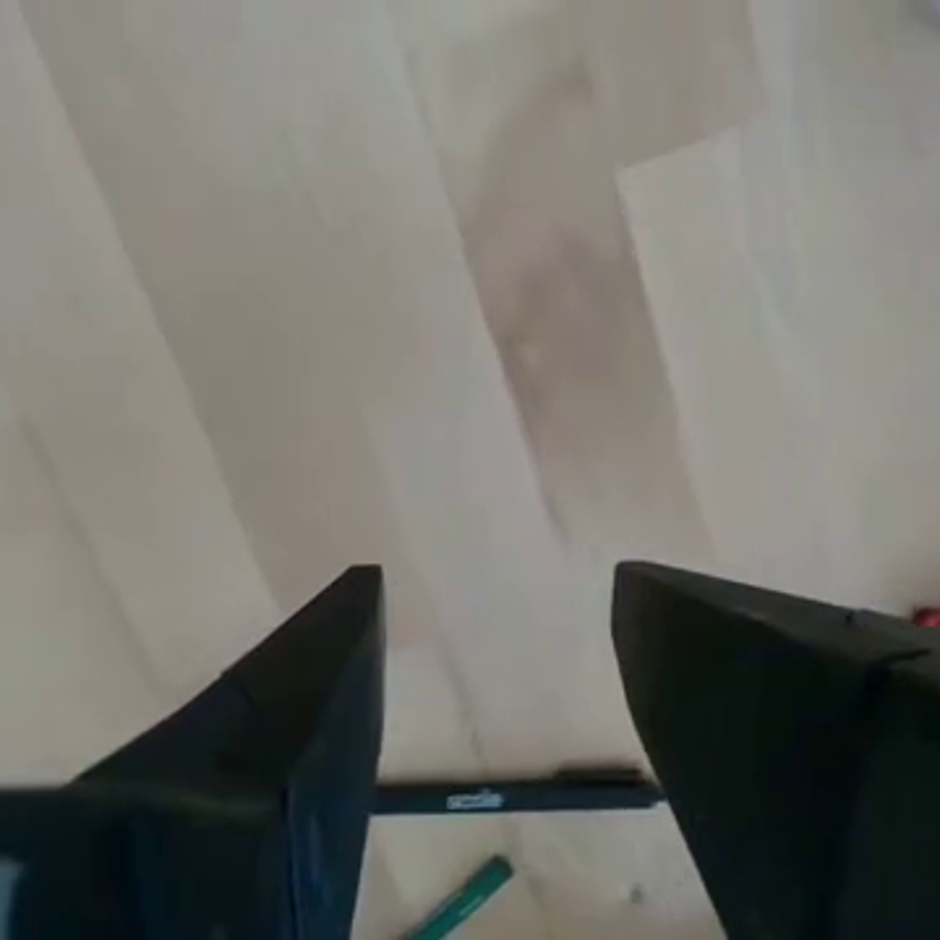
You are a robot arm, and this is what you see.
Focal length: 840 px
- In the frame, are the jaws right or left of the black pen at (507, 795)?
= left
- Which vertical direction, in this photo, should the gripper move to put distance between itself and the black pen at (507, 795)?
= up
- In the camera's frame, what displacement brings the black pen at (507, 795) to where the green stick at (466, 896) is? Give left/right, up/down and forward/back. Give it in cm. Use signs: + is right and up and forward.
= (-1.4, -4.4, 1.4)
